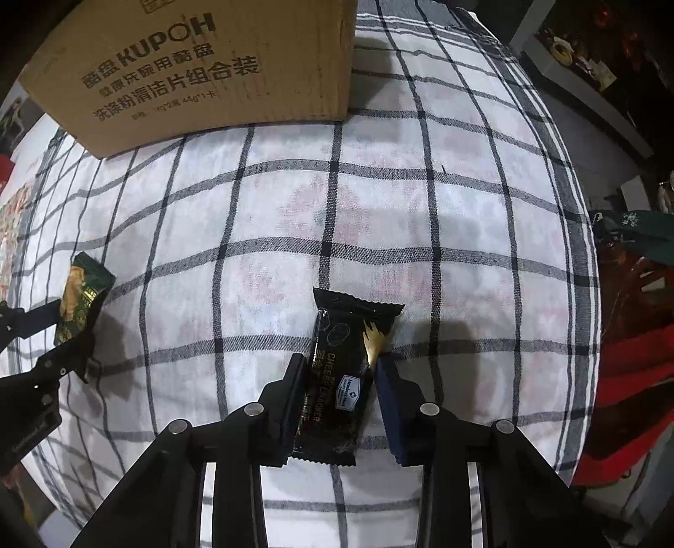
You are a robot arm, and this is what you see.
Question: Which one is farther, camera-wise: the black cheese cracker packet @ (343, 371) or the spot at (419, 94)?
Answer: The spot at (419, 94) is further.

Question: From this vantage point, how far off is the spot at (254, 302)? In centimeters, please.
Answer: It's roughly 13.4 centimetres from the lens.

Question: What is the depth value of the spot at (425, 198)? In centimeters, please.
Answer: Approximately 14.3 centimetres.

Question: Please tell me the depth of the spot at (406, 421) as seen from the camera. In centimeters, please.
Answer: Estimated at 7.1 centimetres.

Question: Camera-to-spot at (266, 318) range? In centimeters, please.
Answer: 13.3 centimetres or so.

Question: Please compute the straight-line distance between the spot at (406, 421) and the black cheese cracker packet @ (343, 371). In centimeters, please.
Answer: About 4.7 centimetres.

